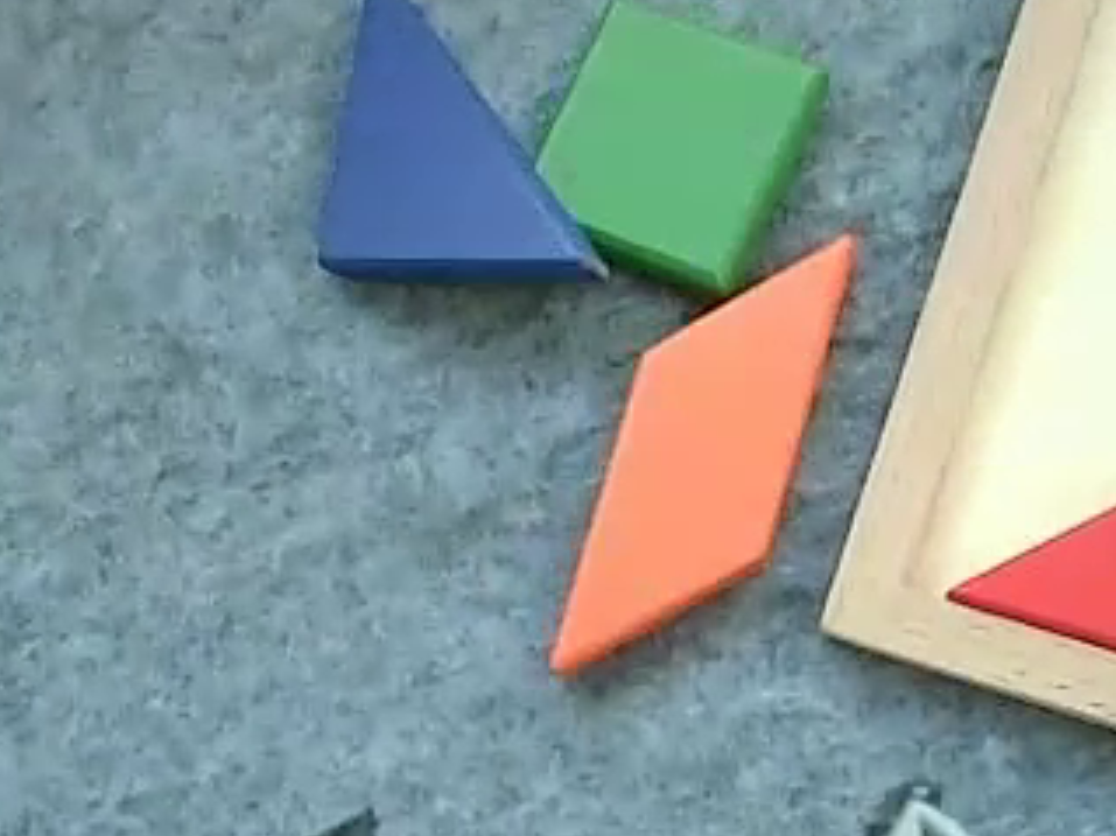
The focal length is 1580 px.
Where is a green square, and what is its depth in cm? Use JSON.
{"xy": [680, 134], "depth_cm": 23.0}
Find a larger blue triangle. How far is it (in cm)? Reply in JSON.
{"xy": [432, 194], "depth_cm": 23.3}
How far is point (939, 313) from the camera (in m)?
0.220
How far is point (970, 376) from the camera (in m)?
0.219
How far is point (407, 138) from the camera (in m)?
0.236
